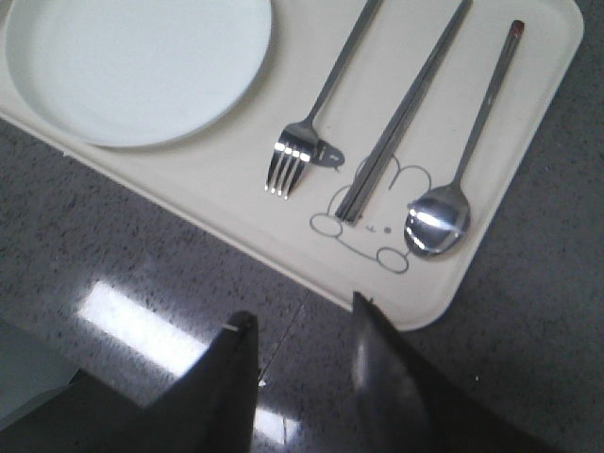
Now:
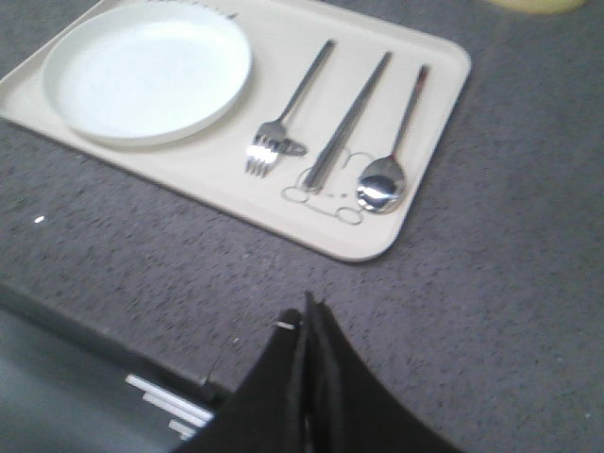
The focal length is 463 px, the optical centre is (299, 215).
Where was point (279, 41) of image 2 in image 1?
out of view
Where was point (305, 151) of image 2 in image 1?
[341, 160]
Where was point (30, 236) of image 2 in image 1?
[21, 260]
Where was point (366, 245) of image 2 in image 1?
[411, 308]
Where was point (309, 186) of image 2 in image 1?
[343, 217]
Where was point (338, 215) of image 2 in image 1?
[378, 259]
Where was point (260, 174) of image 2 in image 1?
[283, 192]
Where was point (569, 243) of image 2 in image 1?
out of view
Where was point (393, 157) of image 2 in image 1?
[458, 183]
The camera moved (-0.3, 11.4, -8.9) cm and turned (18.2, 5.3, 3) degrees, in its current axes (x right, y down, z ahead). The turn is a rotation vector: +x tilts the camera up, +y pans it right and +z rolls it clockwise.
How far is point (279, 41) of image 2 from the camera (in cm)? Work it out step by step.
In image 1: out of view, so can't triangulate
Depth by eye ≈ 47.3 cm
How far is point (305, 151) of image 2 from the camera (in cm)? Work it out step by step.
In image 1: (341, 160)
Lens distortion: small
Without the rotation = (341, 160) rotated by (-18.2, -5.3, -3) degrees = (299, 308)
Parallax in y = 308 - 151 = 157 px
Pixels from centre = 308 - 215 = 93 px
Depth = (focal length × move down - pixels from centre × move ahead) / parallax = (463 × 11.4 - 93 × (-8.9)) / 157 = (5278.2 - (-827.7)) / 157 = 6105.9 / 157 = 38.9 cm
